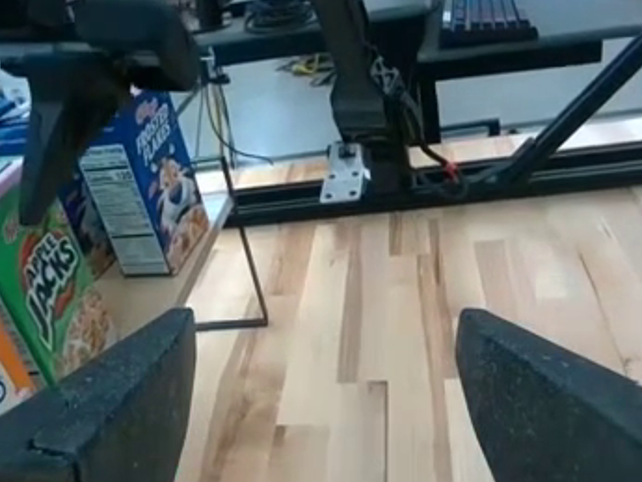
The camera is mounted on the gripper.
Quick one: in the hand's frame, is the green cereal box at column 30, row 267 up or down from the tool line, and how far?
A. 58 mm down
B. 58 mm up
A.
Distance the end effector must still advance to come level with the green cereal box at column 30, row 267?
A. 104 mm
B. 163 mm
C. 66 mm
B.
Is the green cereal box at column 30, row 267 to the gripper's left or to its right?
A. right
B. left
B.
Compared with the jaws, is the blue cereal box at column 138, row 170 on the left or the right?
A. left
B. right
A.
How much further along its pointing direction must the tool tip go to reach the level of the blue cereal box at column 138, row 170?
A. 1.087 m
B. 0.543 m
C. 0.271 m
C.
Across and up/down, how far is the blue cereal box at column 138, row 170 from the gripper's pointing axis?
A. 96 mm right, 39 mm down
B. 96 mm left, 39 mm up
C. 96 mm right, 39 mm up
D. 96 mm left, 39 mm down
D.
